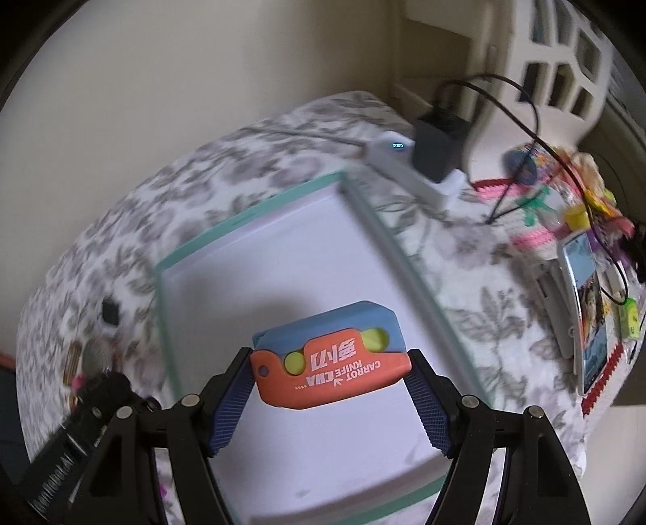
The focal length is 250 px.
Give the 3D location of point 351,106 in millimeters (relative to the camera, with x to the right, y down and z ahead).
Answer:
(40, -300, 340)

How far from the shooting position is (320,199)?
25.8 centimetres

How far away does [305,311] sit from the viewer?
21.5 cm

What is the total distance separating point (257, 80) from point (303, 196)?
0.278 metres

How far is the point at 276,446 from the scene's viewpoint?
0.565ft

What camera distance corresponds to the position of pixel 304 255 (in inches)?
9.29

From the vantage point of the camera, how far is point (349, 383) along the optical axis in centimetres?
9.8

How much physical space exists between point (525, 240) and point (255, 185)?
0.346m

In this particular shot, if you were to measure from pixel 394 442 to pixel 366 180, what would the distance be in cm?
26.6

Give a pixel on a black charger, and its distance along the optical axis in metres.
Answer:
(438, 150), 0.184 metres

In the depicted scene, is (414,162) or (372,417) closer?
(372,417)

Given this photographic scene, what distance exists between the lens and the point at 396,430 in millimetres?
167

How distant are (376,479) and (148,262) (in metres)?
0.352

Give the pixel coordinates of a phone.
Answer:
[590,311]

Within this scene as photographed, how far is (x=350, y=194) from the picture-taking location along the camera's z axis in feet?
0.830

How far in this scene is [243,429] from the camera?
0.590ft

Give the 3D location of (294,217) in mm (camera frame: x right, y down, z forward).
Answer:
(-35, -70, 254)

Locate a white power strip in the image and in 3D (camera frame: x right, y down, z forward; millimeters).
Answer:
[408,170], at (86, -121, 234)

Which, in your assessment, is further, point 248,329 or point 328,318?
point 248,329

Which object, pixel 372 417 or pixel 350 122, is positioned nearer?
pixel 372 417
